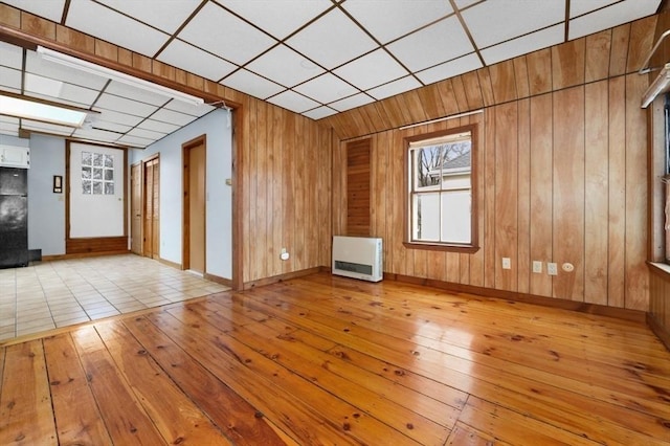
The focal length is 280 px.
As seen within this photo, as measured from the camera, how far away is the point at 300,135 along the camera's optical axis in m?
4.45

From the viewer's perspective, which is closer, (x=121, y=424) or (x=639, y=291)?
(x=121, y=424)

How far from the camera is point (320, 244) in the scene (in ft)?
15.7

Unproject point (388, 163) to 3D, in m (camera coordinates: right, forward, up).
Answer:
(0.81, 4.23, 0.89)

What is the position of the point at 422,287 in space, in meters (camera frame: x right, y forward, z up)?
(1.18, 3.81, -0.87)

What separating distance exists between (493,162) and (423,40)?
1.63m

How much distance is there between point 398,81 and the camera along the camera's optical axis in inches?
130

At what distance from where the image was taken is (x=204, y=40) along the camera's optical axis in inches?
99.8

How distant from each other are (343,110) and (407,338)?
333 cm

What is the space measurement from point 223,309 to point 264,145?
87.6 inches

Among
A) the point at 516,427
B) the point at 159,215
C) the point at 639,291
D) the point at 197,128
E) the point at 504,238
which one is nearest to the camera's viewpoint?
the point at 516,427

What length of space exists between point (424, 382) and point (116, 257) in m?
7.37

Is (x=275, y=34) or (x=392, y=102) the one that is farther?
(x=392, y=102)

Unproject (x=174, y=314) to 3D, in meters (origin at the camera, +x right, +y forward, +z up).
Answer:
(-1.57, 2.76, -0.89)

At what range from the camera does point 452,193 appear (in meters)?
3.76

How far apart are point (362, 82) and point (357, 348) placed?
288 centimetres

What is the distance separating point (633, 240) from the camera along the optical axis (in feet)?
8.50

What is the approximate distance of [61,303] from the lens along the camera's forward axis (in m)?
3.07

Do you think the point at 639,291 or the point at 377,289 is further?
the point at 377,289

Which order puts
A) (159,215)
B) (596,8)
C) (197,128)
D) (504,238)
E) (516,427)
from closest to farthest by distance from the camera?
(516,427) < (596,8) < (504,238) < (197,128) < (159,215)

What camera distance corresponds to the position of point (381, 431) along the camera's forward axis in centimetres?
125

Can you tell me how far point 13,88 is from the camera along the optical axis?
352 centimetres

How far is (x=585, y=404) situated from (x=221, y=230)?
3.92 meters
